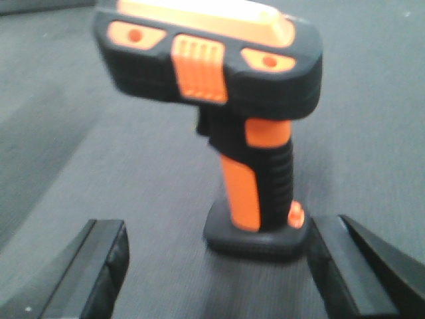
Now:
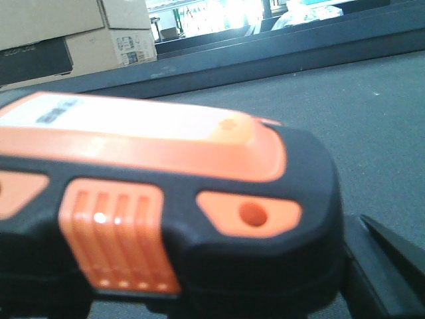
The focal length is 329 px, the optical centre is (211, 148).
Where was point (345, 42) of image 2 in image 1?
out of view
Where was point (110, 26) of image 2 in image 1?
out of view
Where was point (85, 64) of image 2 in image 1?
out of view
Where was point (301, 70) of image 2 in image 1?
out of view
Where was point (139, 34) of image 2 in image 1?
out of view
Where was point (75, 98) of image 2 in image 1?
out of view
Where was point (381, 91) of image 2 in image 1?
[412, 12]
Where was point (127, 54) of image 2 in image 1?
out of view
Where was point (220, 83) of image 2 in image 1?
out of view
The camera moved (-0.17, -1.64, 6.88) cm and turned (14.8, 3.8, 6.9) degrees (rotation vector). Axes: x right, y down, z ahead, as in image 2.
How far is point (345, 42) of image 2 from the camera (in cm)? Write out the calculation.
Same point in image 1: out of view, so can't triangulate
Depth by eye: about 62.3 cm
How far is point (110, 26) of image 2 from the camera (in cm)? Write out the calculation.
Same point in image 1: out of view, so can't triangulate
Depth by eye: about 80.0 cm
